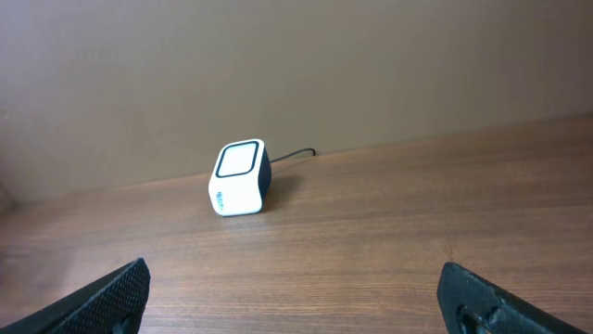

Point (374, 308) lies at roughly 29 cm from the camera.
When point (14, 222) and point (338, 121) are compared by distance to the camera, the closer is point (338, 121).
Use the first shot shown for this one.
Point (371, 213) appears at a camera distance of 42 cm.
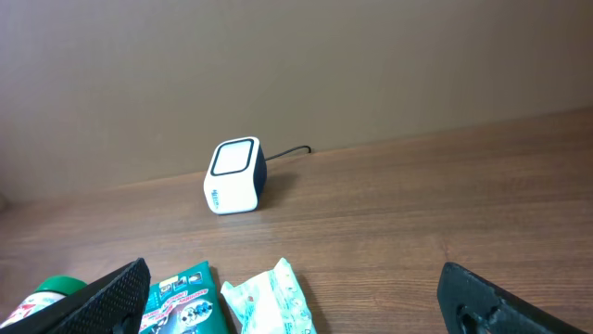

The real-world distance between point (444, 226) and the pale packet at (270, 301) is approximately 22 cm.
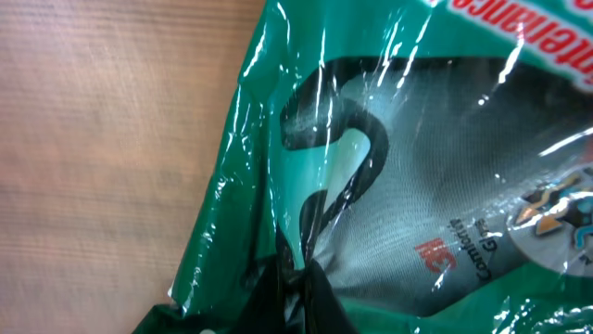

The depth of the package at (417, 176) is 10 cm.
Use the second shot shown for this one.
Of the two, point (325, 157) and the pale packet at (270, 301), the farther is point (325, 157).
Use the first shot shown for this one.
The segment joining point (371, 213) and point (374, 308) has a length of 15 cm.
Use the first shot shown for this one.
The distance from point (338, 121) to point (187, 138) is 34 cm.
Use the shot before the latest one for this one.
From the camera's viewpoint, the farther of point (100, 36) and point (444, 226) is point (100, 36).
